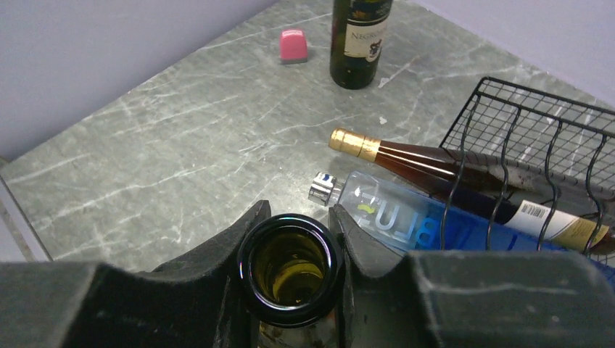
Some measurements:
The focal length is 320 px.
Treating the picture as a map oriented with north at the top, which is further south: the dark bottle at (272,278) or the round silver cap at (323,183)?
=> the dark bottle
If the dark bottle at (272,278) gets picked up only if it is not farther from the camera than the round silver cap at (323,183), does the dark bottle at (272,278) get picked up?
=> yes
